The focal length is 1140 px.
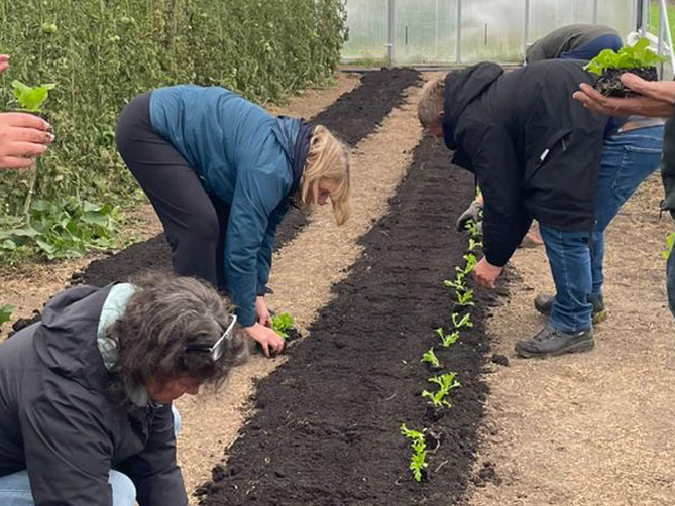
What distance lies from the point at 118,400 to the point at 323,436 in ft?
5.43

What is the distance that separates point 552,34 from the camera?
674cm

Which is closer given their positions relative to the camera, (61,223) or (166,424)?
(166,424)

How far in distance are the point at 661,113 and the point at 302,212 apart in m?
5.69

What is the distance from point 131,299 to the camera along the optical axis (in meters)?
2.48

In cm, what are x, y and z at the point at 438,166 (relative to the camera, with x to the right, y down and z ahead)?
(85, -73, 956)

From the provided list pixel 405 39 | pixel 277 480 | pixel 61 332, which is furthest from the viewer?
pixel 405 39

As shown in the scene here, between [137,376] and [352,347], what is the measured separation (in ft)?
8.78

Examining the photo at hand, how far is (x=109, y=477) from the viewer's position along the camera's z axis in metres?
2.69

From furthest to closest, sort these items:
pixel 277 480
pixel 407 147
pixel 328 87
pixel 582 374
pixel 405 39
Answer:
pixel 405 39 > pixel 328 87 > pixel 407 147 > pixel 582 374 > pixel 277 480

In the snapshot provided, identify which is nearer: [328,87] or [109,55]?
[109,55]

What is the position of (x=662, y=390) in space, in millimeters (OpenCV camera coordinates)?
(1334, 564, 4720)

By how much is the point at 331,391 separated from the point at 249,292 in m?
0.51

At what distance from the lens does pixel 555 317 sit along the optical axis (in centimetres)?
521

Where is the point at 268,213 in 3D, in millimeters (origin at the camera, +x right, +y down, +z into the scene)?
(-266, -155, 4401)

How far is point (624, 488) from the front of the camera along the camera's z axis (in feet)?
12.6

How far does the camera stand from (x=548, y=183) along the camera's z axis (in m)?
4.72

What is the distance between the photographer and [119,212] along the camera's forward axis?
24.9ft

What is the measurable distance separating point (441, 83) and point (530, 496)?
6.01 ft

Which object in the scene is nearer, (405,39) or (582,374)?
(582,374)

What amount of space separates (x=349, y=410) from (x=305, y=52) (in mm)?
10192

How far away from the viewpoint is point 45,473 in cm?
251

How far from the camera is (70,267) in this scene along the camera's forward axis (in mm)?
6362
